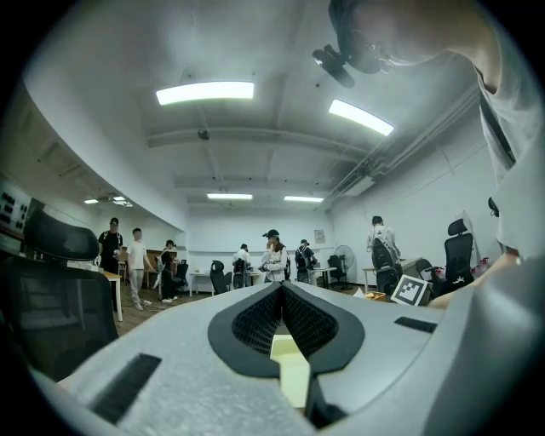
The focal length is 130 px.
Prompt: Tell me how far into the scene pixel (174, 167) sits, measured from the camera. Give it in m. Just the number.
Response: 2.890

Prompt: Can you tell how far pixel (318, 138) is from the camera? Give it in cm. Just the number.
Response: 240.0

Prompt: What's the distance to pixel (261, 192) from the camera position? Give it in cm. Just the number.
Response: 409.9

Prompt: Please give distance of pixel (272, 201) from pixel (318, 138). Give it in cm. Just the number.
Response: 280.3

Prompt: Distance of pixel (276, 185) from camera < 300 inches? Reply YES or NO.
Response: YES.

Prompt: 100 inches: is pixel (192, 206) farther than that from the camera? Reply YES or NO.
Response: YES.

